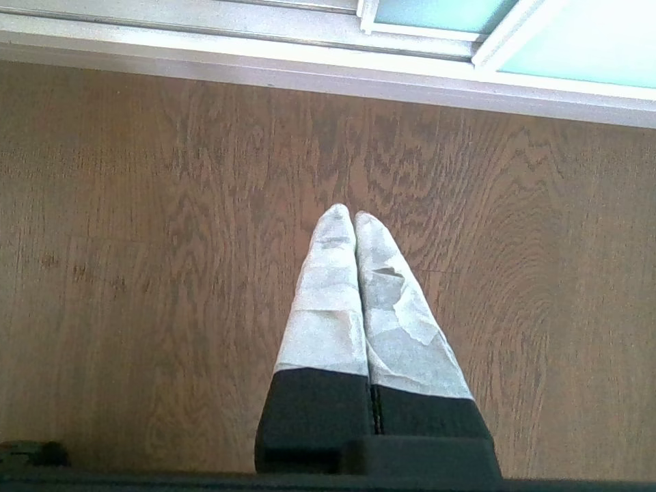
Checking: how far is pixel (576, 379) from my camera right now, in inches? 24.5 inches
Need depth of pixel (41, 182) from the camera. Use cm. 56.2 centimeters
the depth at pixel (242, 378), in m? 0.580 meters
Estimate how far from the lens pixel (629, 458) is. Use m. 0.631 meters
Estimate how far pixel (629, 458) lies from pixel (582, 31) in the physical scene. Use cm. 58.0 centimeters
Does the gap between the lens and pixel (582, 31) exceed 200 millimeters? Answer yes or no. yes
